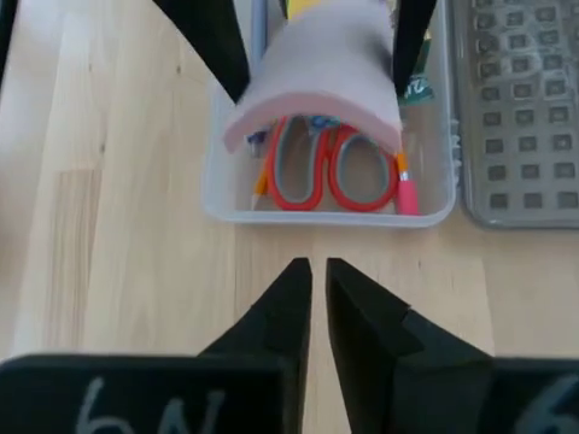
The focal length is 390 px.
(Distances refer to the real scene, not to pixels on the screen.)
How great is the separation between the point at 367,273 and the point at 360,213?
0.034m

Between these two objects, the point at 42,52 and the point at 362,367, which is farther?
the point at 42,52

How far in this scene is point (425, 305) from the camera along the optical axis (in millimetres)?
221

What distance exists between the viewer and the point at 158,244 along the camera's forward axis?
9.74 inches

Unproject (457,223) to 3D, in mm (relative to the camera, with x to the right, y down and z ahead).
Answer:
(98, 4, 232)

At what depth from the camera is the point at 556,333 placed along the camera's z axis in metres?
0.211

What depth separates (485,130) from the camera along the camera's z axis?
24.0 cm

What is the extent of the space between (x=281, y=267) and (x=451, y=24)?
0.195m

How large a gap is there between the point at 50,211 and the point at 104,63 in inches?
4.63

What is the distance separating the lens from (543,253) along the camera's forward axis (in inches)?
8.74

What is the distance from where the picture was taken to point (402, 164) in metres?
0.235

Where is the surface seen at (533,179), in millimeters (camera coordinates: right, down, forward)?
(142, -22, 231)

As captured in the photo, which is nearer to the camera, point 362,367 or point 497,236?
point 362,367

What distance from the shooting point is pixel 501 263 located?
223 millimetres

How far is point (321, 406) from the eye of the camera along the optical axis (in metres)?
0.212

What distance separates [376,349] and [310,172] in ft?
0.608

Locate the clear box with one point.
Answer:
(332, 217)

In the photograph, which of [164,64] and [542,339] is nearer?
[542,339]
